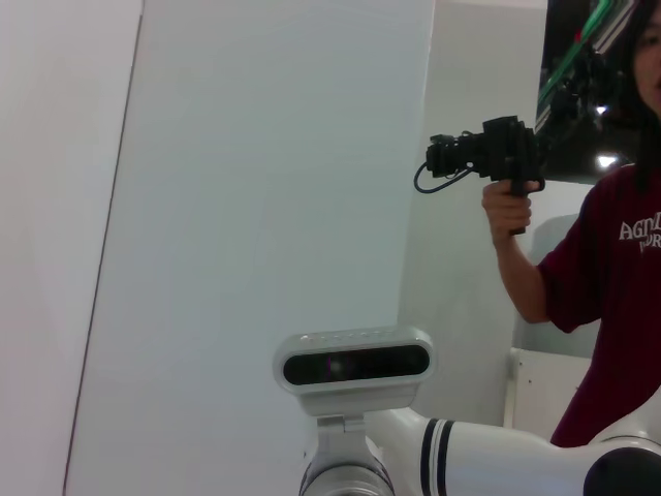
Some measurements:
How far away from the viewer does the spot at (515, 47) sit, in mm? 2079
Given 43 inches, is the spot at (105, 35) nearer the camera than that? yes
